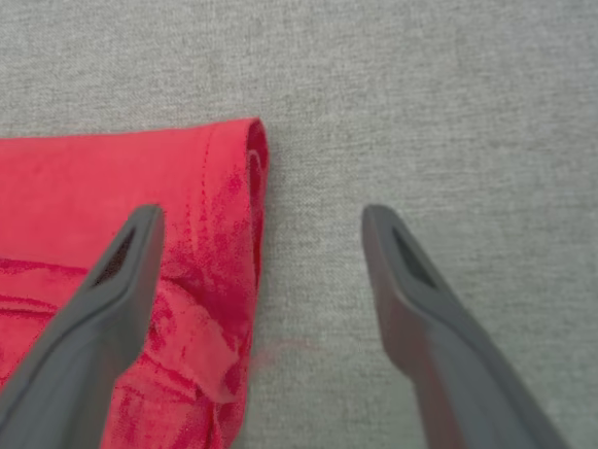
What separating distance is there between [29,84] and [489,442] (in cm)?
19.0

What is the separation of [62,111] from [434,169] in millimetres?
133

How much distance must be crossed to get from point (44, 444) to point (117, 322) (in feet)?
0.070

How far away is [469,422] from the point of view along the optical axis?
0.222 ft

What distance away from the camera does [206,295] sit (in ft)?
0.478

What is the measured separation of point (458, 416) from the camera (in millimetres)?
68

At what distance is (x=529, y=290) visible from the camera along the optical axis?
148 millimetres

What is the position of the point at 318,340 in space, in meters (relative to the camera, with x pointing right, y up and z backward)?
(0.005, -0.034, -0.153)

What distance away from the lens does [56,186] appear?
154mm

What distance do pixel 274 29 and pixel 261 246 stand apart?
7.8cm

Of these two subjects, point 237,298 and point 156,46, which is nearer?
point 237,298

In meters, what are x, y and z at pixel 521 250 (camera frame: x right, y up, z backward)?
(0.064, -0.007, -0.151)

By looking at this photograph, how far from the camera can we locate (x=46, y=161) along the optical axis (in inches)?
6.24

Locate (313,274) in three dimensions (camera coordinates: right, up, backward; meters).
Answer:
(0.004, -0.015, -0.156)

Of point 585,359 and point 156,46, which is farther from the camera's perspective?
point 156,46

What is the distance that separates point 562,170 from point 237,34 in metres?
0.115

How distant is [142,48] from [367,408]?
144 mm

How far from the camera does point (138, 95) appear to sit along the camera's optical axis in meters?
0.174

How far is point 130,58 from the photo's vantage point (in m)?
0.178

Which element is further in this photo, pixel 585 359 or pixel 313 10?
pixel 313 10

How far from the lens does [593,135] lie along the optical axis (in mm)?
154
